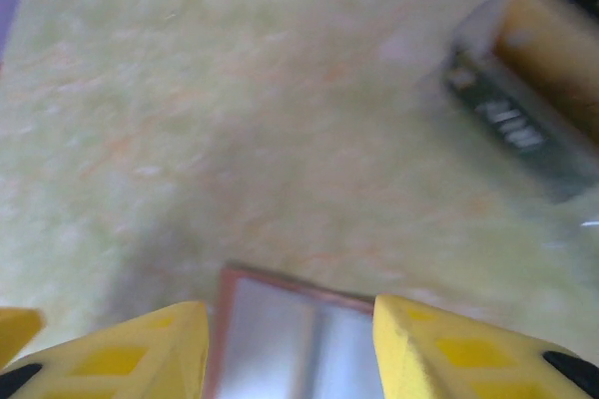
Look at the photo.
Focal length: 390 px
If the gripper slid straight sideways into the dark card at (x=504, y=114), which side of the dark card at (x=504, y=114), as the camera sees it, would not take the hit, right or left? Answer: Right
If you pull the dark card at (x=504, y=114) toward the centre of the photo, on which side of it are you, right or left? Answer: Left
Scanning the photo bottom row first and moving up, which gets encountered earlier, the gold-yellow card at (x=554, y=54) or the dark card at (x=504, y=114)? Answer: The dark card
